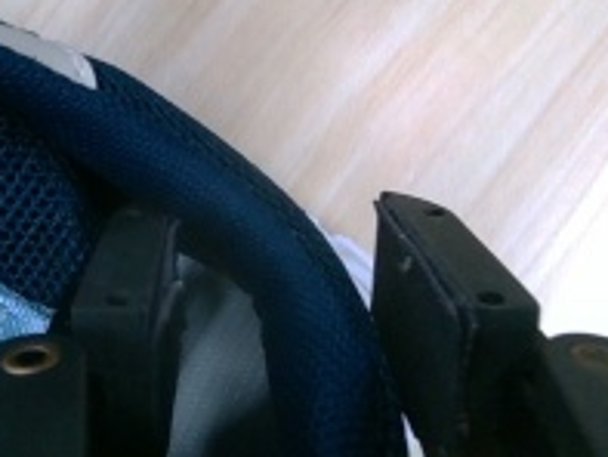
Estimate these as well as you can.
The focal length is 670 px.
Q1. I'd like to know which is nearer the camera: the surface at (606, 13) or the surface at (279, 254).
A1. It looks like the surface at (279, 254) is nearer.

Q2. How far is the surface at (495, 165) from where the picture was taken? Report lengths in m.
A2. About 0.181 m.

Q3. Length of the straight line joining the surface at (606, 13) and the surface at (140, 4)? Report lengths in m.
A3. Estimated: 0.124 m.

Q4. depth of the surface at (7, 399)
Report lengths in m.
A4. Depth: 0.060 m.

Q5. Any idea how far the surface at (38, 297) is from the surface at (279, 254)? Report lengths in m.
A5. Approximately 0.041 m.

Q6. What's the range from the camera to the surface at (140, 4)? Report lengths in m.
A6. Around 0.161 m.

